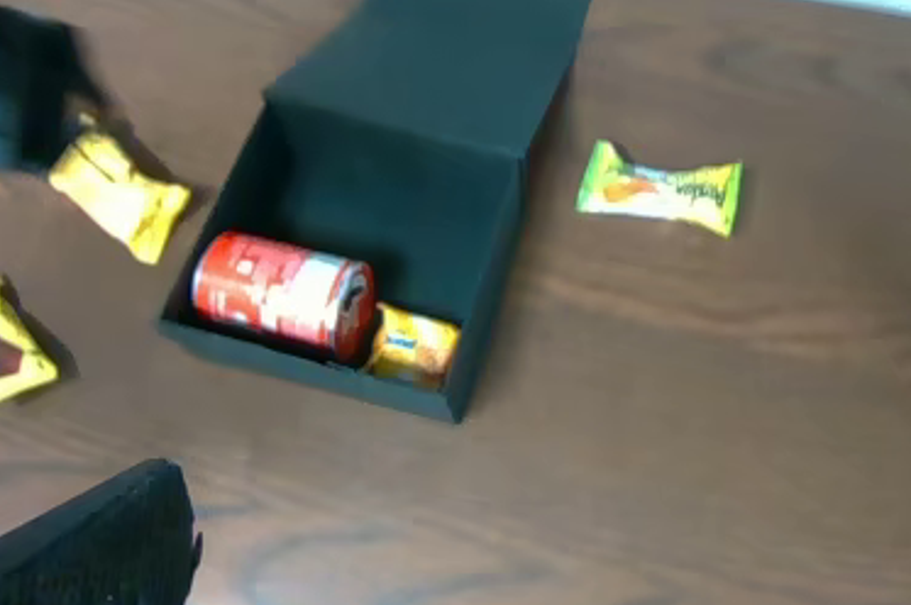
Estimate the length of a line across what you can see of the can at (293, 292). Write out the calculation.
Physical size ~ 12.2 cm
Edge pixels: (198, 261), (372, 318)
Size in pixels = sqrt((372 - 198)**2 + (318 - 261)**2) = 183 px
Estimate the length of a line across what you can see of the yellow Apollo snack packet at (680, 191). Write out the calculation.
Physical size ~ 11.9 cm
Edge pixels: (584, 174), (735, 201)
Size in pixels = sqrt((735 - 584)**2 + (201 - 174)**2) = 153 px
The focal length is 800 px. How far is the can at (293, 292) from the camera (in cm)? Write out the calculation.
Distance = focal length * physical size / size in pixels = 800 * 12.2 / 183 = 53.3 cm
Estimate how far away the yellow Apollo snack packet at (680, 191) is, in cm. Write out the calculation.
Distance = focal length * physical size / size in pixels = 800 * 11.9 / 153 = 62.2 cm
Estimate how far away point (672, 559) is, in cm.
52.3
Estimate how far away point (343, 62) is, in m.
0.627
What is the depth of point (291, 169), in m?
0.632
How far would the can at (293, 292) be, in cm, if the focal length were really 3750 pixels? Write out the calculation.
Distance = focal length * physical size / size in pixels = 3750 * 12.2 / 183 = 250.0 cm
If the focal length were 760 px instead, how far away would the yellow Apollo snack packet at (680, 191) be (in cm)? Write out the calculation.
Distance = focal length * physical size / size in pixels = 760 * 11.9 / 153 = 59.1 cm
